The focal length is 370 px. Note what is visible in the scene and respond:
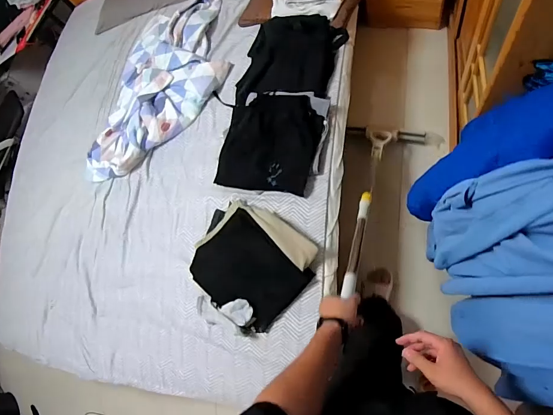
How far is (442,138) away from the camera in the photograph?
1459 mm

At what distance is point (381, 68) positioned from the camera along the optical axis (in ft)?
6.748

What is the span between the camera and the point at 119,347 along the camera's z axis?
46.90 inches

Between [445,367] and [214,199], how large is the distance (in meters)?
0.890

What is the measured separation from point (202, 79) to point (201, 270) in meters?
0.683

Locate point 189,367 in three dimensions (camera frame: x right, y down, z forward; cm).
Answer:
(-30.7, 49.1, 109.2)

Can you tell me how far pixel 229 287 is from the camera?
105.6 centimetres

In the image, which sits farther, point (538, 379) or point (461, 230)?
point (461, 230)

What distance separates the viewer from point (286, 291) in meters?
1.010

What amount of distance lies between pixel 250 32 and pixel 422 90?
84.6cm

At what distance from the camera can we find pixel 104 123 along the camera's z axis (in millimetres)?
1443

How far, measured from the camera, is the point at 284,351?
98.8 cm

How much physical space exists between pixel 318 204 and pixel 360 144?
20.22 inches

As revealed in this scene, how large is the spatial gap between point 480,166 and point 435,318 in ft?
2.762

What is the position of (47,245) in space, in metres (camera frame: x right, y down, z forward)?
(-1.060, 0.104, 1.428)

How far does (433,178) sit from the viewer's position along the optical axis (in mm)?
784

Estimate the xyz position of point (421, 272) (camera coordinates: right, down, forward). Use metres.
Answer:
(0.564, 0.250, 1.345)

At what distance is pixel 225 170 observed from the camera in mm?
1175

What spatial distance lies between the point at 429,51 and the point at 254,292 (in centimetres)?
150.7
